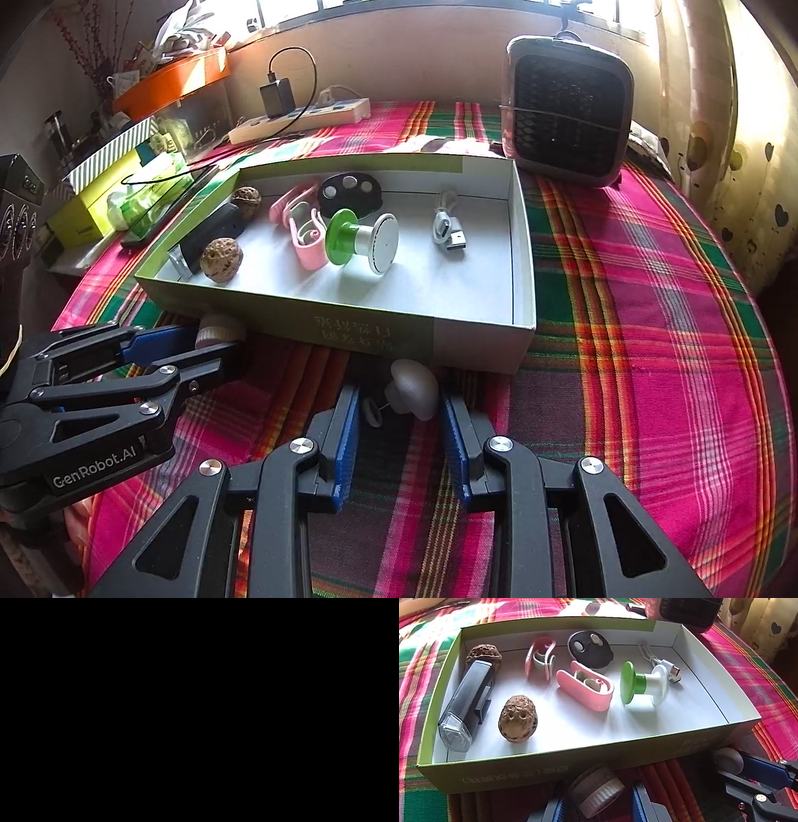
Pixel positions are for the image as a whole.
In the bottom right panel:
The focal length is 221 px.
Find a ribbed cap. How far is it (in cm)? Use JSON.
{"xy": [598, 790], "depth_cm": 10.5}
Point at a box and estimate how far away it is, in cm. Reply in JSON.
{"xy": [562, 769], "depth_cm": 11.6}
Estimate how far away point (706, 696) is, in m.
0.204
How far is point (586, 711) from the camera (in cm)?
16.6
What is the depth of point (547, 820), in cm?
8.5
